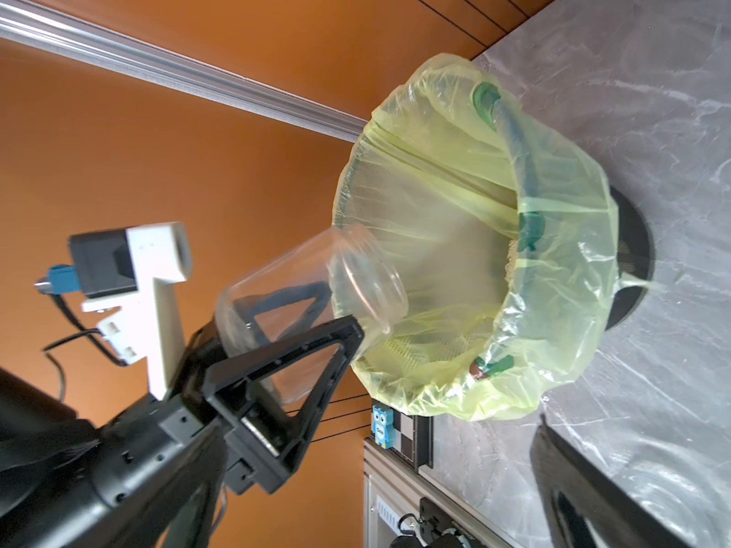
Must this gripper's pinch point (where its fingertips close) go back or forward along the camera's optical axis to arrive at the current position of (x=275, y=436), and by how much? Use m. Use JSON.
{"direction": "forward", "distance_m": 0.068}

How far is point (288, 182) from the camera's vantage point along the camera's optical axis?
2.280ft

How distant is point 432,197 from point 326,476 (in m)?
0.68

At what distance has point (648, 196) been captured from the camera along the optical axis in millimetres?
313

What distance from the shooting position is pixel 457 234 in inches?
14.45

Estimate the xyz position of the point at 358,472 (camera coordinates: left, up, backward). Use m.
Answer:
(0.016, -0.464, -0.780)

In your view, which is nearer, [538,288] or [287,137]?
[538,288]

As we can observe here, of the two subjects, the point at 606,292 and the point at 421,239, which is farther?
the point at 421,239

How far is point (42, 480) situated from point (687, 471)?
1.652ft

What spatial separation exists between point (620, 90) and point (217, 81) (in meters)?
0.66

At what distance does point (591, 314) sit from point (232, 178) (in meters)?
0.65

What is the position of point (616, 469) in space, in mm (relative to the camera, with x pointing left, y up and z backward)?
(-281, -204, -336)

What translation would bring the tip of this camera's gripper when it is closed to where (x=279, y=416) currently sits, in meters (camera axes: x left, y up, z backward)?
(0.051, -0.023, -0.074)

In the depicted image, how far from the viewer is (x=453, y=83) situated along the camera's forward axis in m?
0.21

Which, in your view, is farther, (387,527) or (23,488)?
(387,527)

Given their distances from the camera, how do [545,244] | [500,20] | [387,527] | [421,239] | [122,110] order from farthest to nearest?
[387,527]
[122,110]
[500,20]
[421,239]
[545,244]

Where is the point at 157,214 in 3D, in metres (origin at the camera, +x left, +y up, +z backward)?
(0.375, 0.101, -0.572)

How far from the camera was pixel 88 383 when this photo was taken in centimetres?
52.4

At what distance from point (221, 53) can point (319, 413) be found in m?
0.63

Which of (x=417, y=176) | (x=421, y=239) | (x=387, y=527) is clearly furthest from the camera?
(x=387, y=527)

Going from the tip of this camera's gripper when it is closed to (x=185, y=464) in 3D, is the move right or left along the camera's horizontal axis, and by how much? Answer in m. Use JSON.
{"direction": "left", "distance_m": 0.050}

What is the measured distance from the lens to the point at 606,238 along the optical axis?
146 millimetres

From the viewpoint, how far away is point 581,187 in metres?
0.15

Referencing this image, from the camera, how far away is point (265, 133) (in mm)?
670

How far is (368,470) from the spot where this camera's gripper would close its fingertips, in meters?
0.78

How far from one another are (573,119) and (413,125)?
0.834 ft

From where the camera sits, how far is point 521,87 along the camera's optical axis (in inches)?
17.36
